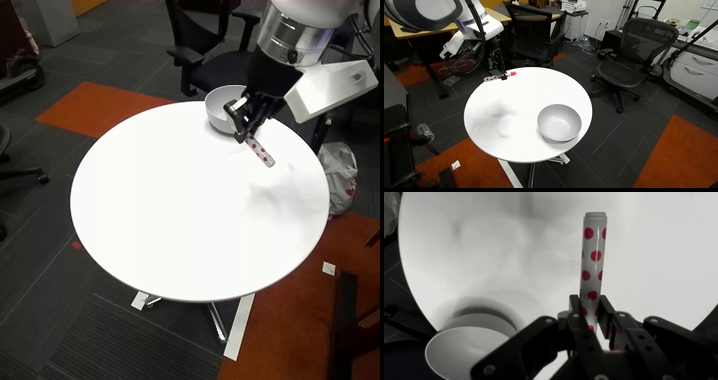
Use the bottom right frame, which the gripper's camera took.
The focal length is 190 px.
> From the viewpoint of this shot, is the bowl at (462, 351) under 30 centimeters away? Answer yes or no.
No
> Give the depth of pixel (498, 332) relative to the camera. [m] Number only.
0.409
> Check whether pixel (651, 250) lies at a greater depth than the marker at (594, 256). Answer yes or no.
Yes
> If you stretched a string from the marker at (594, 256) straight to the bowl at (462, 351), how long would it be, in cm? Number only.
38.2
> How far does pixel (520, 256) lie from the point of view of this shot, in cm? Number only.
31.8
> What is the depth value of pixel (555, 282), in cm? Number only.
35.3
